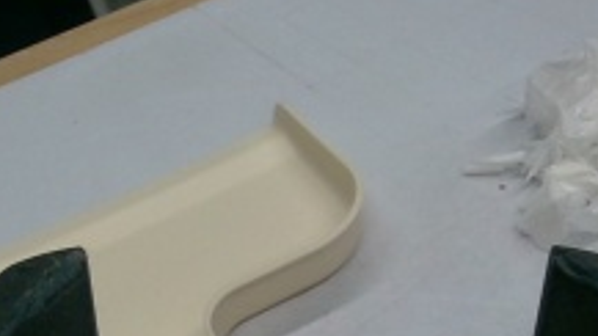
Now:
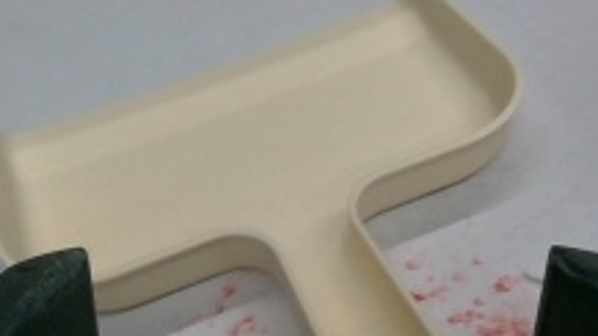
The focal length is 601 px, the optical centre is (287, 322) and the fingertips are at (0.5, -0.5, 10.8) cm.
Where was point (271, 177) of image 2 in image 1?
[154, 294]
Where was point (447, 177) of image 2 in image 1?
[309, 279]
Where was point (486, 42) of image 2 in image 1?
[330, 154]
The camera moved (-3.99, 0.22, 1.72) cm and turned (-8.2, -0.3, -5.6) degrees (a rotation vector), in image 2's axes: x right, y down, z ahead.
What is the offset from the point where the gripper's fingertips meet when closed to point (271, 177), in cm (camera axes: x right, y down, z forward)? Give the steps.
Match in image 1: (154, 294)
Lens distortion: small
Corrected for the turn = (154, 294) rotated by (8.2, 0.3, 5.6) degrees = (163, 194)
Parallax in x = 163 - 271 = -108 px
Pixels from centre = 163 - 287 = -124 px
Depth = (focal length * move right - pixels from centre * move ahead) / parallax = (601 * (-3.99) - (-124) * 1.72) / (-108) = (-2397.99 - (-213.28)) / (-108) = -2184.71 / (-108) = 20.2 cm
Right of the camera = (x - centre x) * depth / focal length = (271 - 287) * 20.2 / 601 = -0.5 cm
Down from the camera = (y - centre y) * depth / focal length = (177 - 322) * 20.2 / 601 = -4.9 cm
Offset = (right, down, depth) - fingertips = (-0.5, -4.9, 20.2) - (0.5, -0.5, 10.8) = (-1.0, -4.4, 9.4) cm
Between the fingers? no
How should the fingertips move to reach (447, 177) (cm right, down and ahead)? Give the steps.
Match in image 1: (309, 279)
Lens distortion: small
Corrected for the turn = (309, 279) rotated by (8.2, 0.3, 5.6) degrees = (321, 194)
Parallax in x = 321 - 447 = -126 px
Pixels from centre = 321 - 287 = 34 px
Depth = (focal length * move right - pixels from centre * move ahead) / parallax = (601 * (-3.99) - 34 * 1.72) / (-126) = (-2397.99 - 58.48) / (-126) = -2456.47 / (-126) = 19.5 cm
Right of the camera = (x - centre x) * depth / focal length = (447 - 287) * 19.5 / 601 = 5.2 cm
Down from the camera = (y - centre y) * depth / focal length = (177 - 322) * 19.5 / 601 = -4.7 cm
Offset = (right, down, depth) - fingertips = (5.2, -4.7, 19.5) - (0.5, -0.5, 10.8) = (4.7, -4.2, 8.7) cm
Between the fingers? no
